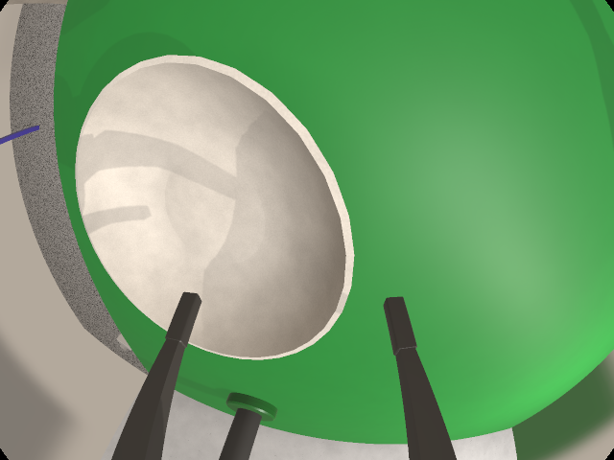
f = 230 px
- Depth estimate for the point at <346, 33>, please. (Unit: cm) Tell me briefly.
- The depth of the point at <346, 33> is 8.3 cm.
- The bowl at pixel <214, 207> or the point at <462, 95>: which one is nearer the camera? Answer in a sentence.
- Comparing the bowl at pixel <214, 207> and the point at <462, 95>, the smaller distance from the camera belongs to the point at <462, 95>.
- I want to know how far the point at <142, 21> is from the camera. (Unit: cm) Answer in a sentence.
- The point at <142, 21> appears at a camera distance of 8.4 cm.
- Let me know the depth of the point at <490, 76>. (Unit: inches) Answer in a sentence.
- The z-distance from the camera to the point at <490, 76> is 3.0 in.
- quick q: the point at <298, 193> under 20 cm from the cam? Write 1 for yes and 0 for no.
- 1
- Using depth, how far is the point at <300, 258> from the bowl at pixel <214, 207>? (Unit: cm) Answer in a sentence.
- Measured in 3D, the distance from the point at <300, 258> to the bowl at pixel <214, 207> is 6.3 cm.
